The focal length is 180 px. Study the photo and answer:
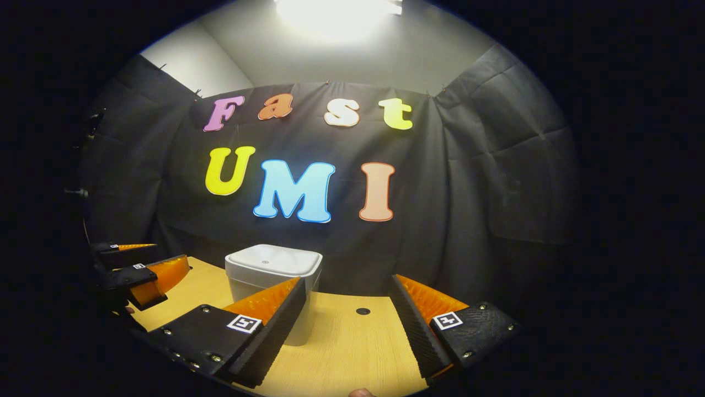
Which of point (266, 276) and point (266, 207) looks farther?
point (266, 207)

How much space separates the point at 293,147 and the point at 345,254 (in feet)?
2.06

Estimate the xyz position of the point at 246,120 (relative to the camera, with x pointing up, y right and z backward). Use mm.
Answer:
(520, -608, -797)

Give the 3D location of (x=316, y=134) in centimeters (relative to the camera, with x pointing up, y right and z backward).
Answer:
(36.5, -17.6, -82.3)

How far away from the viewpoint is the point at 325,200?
77.4 cm

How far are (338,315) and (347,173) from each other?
26.99 inches

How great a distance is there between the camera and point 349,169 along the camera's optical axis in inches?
31.98

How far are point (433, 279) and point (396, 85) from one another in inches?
53.07

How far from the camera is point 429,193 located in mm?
802

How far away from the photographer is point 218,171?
73.0cm

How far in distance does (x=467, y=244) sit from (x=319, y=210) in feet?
2.22

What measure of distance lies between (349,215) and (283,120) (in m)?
0.67

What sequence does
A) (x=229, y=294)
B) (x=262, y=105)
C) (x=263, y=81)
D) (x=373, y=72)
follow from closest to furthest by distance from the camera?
(x=229, y=294), (x=262, y=105), (x=373, y=72), (x=263, y=81)

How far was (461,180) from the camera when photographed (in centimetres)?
71.2

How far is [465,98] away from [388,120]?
1.623ft

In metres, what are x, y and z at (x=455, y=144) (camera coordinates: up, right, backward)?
(0.316, 0.535, -0.762)

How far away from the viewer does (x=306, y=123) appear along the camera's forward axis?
0.83 metres

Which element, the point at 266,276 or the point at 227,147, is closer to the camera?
the point at 266,276

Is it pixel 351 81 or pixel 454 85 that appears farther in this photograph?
pixel 351 81

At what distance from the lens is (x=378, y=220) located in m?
0.80

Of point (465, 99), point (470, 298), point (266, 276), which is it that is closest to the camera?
point (266, 276)

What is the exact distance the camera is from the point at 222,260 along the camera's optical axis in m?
0.68

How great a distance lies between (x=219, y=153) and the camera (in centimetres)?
74.3
